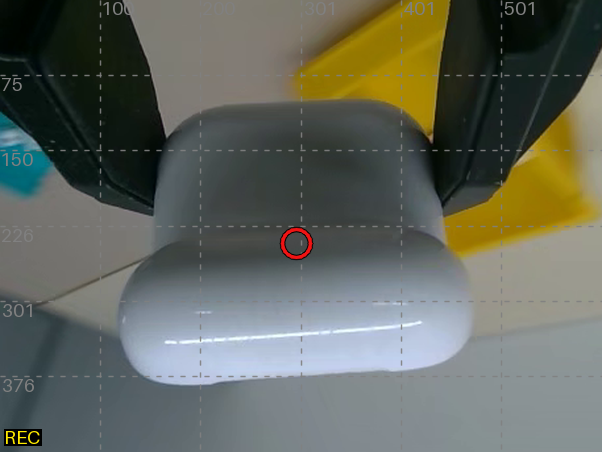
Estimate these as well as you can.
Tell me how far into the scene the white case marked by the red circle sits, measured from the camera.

about 0.074 meters

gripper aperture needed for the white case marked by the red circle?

about 0.044 meters

